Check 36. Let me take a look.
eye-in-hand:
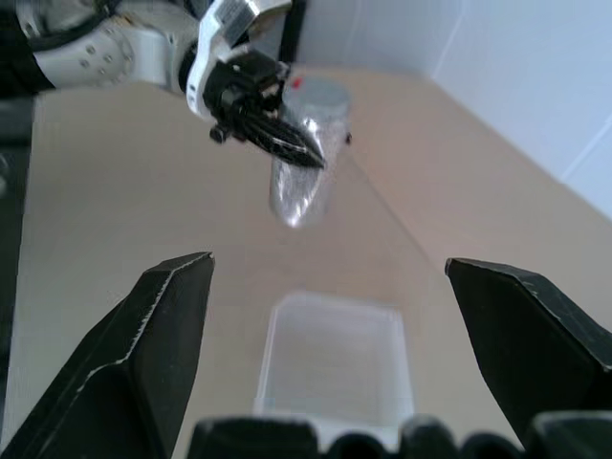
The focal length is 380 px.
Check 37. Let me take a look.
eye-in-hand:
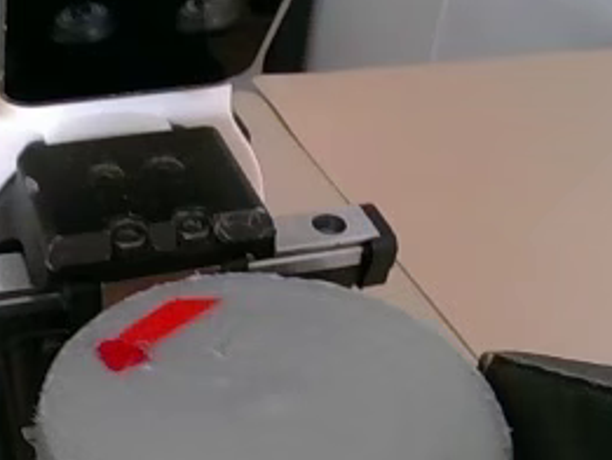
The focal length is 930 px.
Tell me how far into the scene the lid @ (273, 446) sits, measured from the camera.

3.5 in

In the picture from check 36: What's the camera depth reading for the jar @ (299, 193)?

12.2 in

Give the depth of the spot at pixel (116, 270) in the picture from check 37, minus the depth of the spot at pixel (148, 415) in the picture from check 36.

2.7 in

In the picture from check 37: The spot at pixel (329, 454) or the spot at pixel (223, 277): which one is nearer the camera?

the spot at pixel (329, 454)

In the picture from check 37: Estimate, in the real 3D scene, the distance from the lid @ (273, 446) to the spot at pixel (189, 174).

2.6 in

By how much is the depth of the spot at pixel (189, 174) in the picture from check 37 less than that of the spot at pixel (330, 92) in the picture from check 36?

5.0 in

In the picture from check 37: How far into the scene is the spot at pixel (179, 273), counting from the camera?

5.3 in

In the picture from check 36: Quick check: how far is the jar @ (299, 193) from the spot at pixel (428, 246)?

8.8 in

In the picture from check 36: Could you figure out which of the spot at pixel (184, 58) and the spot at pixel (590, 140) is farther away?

the spot at pixel (590, 140)

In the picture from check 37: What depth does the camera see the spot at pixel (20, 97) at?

5.1 in

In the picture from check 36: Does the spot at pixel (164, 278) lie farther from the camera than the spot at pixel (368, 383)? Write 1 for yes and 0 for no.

0

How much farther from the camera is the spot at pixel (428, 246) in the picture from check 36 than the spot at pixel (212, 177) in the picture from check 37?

12.4 in

